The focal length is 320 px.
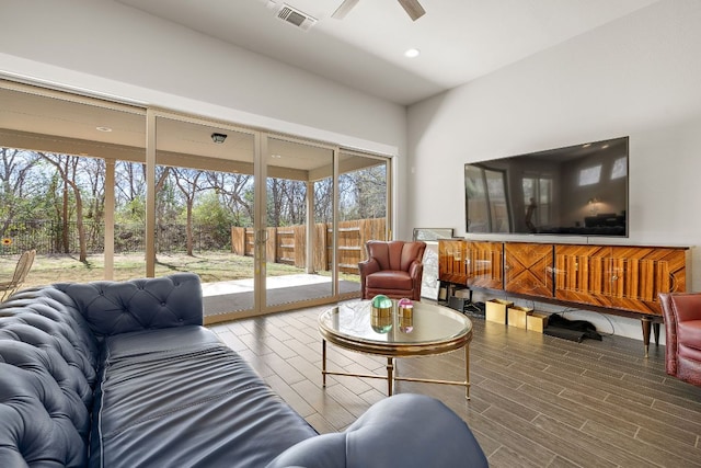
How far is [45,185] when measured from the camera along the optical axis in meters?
3.81

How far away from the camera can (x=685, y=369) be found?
206 centimetres

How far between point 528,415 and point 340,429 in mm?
1094

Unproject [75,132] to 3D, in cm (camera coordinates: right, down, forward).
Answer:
(-351, -130, 408)

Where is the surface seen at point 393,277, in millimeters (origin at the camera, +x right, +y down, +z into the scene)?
(516, 523, 3822)

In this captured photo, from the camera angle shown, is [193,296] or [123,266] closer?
[193,296]

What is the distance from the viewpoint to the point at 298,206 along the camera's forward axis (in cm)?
450

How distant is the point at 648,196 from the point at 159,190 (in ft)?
16.3

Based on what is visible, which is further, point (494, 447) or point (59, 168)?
point (59, 168)

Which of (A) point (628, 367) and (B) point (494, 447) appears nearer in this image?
(B) point (494, 447)

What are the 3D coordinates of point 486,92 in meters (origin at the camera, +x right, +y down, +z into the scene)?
(1.86, -1.93, 4.37)

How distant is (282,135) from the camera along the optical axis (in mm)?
4141

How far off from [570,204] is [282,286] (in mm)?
3829

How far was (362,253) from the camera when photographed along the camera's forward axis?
5301 millimetres

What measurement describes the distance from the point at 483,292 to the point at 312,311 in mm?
2188

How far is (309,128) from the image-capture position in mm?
4285

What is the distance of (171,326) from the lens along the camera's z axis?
6.82 ft

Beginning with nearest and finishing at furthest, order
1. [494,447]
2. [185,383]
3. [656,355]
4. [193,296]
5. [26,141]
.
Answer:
1. [185,383]
2. [494,447]
3. [193,296]
4. [656,355]
5. [26,141]

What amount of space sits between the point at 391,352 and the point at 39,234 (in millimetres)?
4536

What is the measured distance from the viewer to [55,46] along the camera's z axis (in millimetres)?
2734

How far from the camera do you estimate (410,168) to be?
545 cm

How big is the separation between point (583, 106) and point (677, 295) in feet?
7.42

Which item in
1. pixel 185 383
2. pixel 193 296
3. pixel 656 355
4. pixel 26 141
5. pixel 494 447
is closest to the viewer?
pixel 185 383
